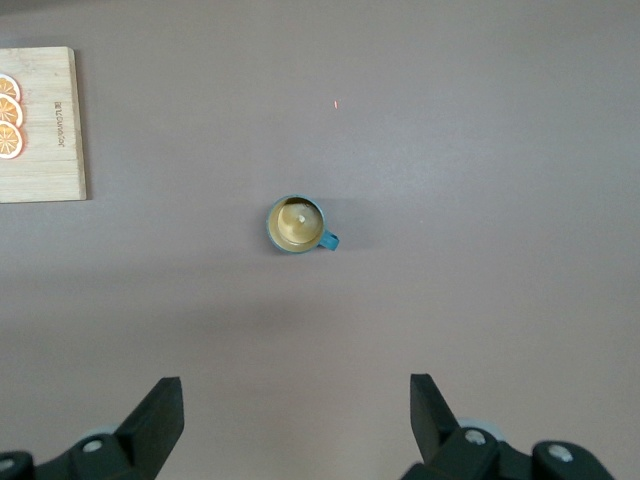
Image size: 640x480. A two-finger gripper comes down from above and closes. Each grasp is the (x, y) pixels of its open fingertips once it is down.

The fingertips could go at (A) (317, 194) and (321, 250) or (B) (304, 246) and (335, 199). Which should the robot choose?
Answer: A

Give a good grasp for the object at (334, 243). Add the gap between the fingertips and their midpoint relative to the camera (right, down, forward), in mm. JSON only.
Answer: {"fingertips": [[308, 233], [319, 251]], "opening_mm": 35, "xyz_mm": [-14, 2, 620]}

